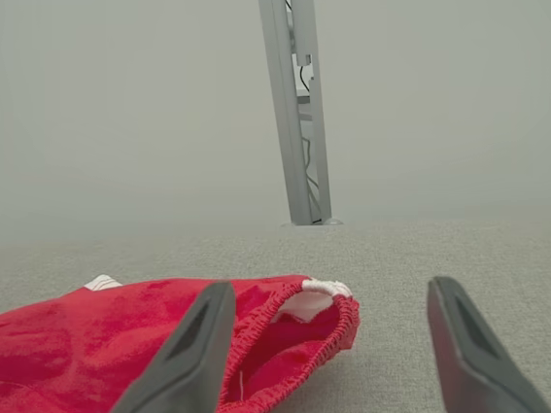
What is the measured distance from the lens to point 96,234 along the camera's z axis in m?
0.873

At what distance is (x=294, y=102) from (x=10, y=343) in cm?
56.1

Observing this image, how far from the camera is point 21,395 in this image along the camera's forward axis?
269 millimetres

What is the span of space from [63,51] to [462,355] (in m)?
0.814

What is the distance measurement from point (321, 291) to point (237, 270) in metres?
0.180

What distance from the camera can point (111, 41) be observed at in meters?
0.753

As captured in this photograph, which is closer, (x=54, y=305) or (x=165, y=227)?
(x=54, y=305)

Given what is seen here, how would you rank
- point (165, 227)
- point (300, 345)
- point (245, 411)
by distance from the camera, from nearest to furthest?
point (245, 411) → point (300, 345) → point (165, 227)

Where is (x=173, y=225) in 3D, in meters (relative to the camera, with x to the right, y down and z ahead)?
(-0.173, 0.036, 0.839)

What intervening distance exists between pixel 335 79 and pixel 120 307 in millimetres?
533

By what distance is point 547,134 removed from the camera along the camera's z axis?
682 millimetres

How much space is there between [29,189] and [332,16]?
0.582 metres

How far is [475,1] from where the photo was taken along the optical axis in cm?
64.3

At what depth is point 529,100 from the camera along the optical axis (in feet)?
2.204

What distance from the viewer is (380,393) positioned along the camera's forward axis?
25.9cm

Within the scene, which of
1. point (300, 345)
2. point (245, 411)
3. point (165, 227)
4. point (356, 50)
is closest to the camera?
point (245, 411)

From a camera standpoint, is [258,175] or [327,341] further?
[258,175]

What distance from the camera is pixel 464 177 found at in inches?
28.75

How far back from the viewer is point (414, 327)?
0.307 m

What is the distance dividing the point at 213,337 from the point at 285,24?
26.83 inches

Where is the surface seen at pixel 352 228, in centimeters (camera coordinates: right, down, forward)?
(7.7, 2.3, 47.3)

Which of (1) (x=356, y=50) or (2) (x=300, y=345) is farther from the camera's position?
(1) (x=356, y=50)

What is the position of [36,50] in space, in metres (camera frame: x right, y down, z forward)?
(-0.357, -0.233, 0.776)
